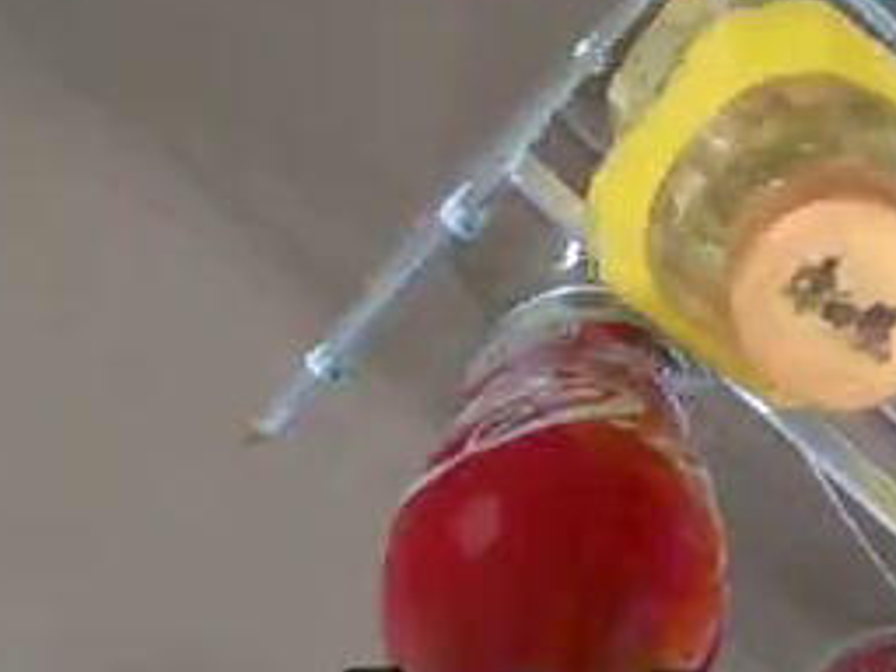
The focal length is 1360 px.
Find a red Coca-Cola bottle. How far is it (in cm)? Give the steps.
Position in the image: (561, 554)
Opposite edges: (391, 655), (699, 665)
Size in the image = sqrt((699 - 391)^2 + (665 - 655)^2) = 308 px
Real size: about 3.8 cm
Depth = focal length * real size / size in the image = 1360 * 3.8 / 308 = 16.8 cm
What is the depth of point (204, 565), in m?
0.528
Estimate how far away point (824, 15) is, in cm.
21.9
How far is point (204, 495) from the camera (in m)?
0.521
